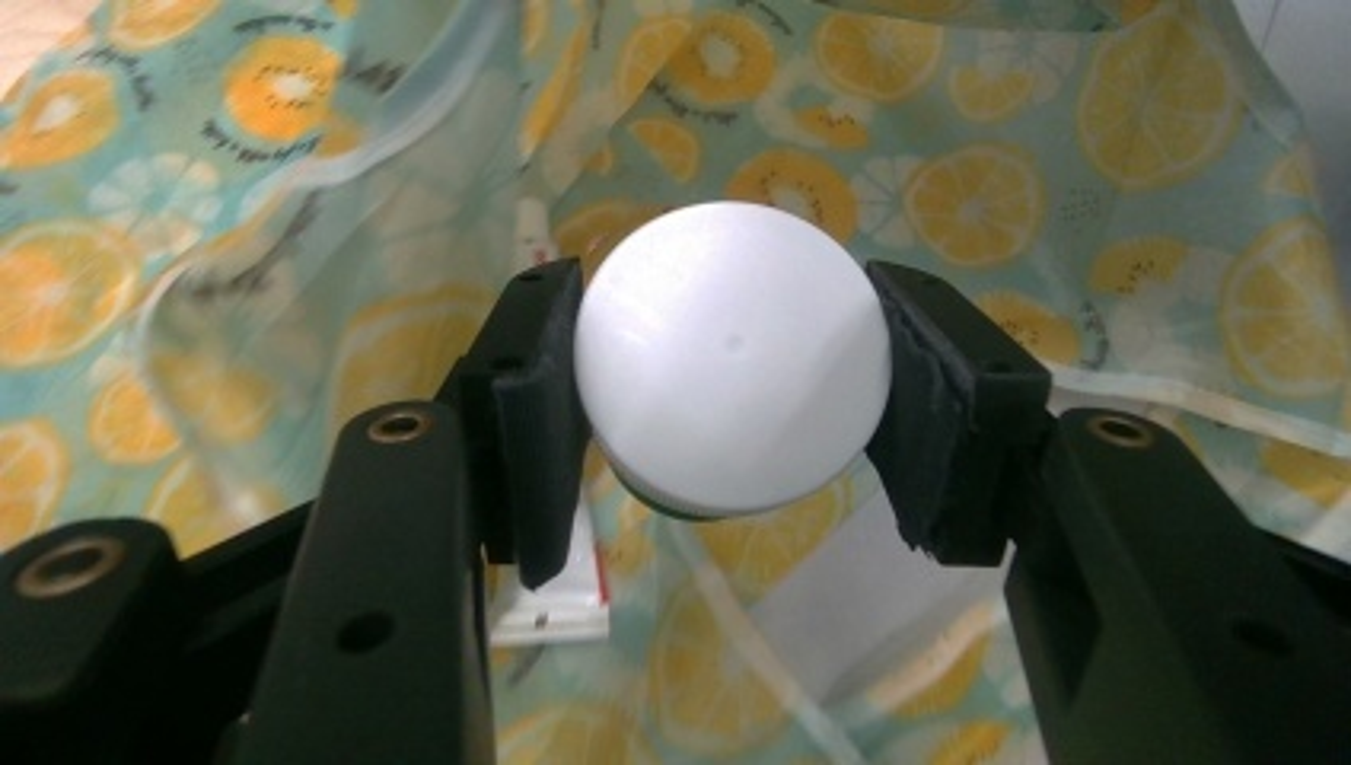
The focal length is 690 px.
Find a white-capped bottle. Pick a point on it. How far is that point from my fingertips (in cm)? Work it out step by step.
Where the fingertips would meet: pixel (706, 352), depth ≈ 10.8 cm
White-capped bottle: pixel (731, 361), depth ≈ 7.8 cm
Ahead = object depth - fingertip depth = 7.8 - 10.8 = -3.0 cm
Right of the fingertips ≈ 0.2 cm
Down from the fingertips ≈ 0.2 cm
Distance = √(ahead² + right² + down²) = √((-3.0)² + 0.2² + 0.2²) = 3.0 cm
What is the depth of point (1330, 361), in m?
0.195
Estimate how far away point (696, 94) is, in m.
0.268
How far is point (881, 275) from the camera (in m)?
0.088
